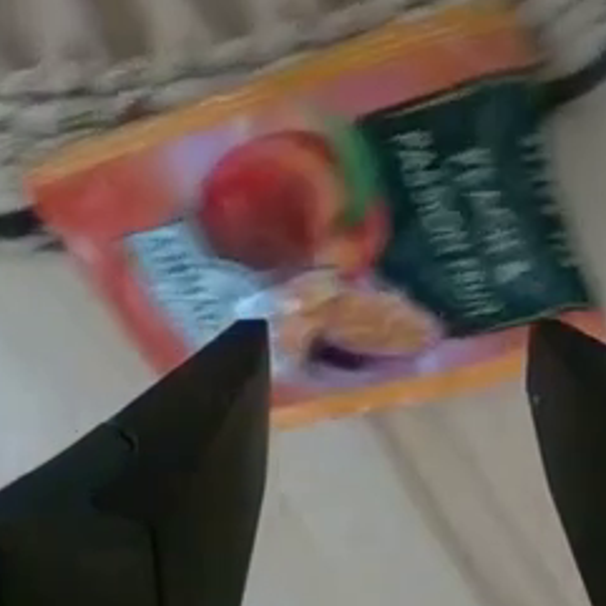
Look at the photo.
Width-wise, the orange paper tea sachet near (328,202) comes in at 71 millimetres.
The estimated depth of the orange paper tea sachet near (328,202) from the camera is 118 millimetres.
